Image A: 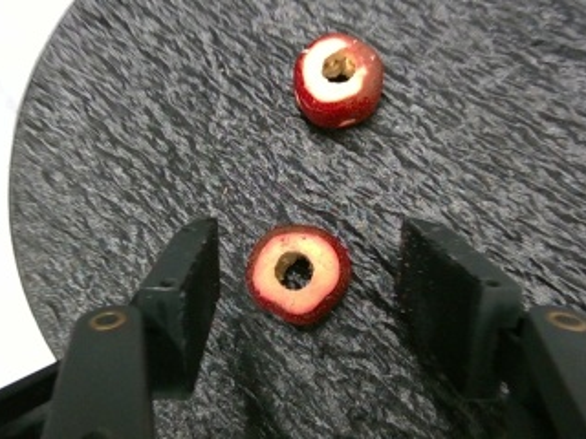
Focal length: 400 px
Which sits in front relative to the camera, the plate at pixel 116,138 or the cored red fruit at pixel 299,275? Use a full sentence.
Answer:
When the plate at pixel 116,138 and the cored red fruit at pixel 299,275 are compared by distance to the camera, the closer is the cored red fruit.
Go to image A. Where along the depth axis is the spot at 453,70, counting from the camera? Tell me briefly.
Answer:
The depth of the spot at 453,70 is 5.2 inches.
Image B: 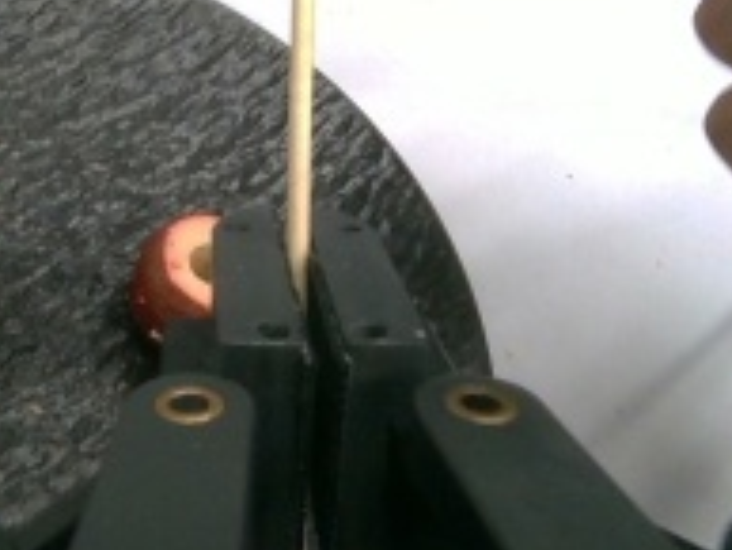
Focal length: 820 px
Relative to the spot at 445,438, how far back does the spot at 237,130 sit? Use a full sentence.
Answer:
The spot at 237,130 is more remote from the camera than the spot at 445,438 by 5.4 inches.
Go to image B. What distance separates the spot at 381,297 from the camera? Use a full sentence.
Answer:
Along the camera's viewing axis, the spot at 381,297 is 3.3 inches out.
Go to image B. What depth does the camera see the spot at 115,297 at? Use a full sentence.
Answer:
From the look of it, the spot at 115,297 is 6.6 inches from the camera.
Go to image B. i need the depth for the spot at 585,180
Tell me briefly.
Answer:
The scene depth at the spot at 585,180 is 11.5 inches.
